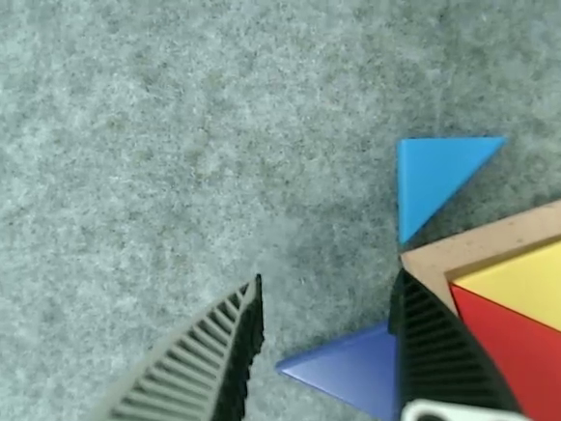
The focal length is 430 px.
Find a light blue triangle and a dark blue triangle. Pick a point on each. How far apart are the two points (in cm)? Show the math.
Light blue triangle: at (434, 174), depth ≈ 14.3 cm
Dark blue triangle: at (352, 367), depth ≈ 14.5 cm
Gap in the image plane ≈ 6.9 cm
Depth gap = 14.5 − 14.3 = 0.2 cm
Distance = √(gap in the image plane² + depth gap²) = √(6.9² + 0.2²) = 6.9 cm
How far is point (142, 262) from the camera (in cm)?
16.3
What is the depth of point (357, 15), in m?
0.160
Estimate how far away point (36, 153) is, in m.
0.169
